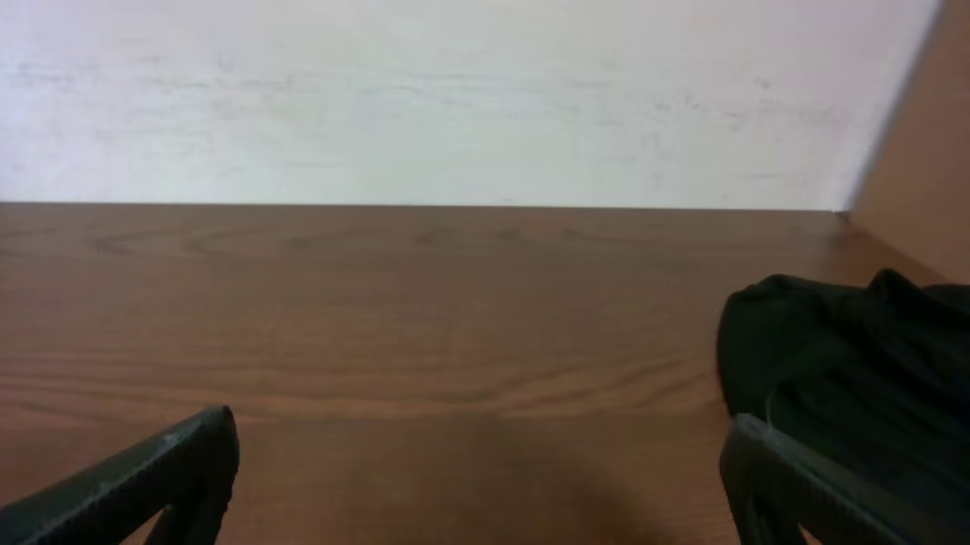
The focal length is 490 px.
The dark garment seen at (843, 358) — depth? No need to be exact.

33 centimetres

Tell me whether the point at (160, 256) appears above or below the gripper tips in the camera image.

above

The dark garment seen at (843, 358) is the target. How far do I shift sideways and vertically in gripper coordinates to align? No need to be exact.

right 24 centimetres / down 12 centimetres

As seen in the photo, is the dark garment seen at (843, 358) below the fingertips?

no

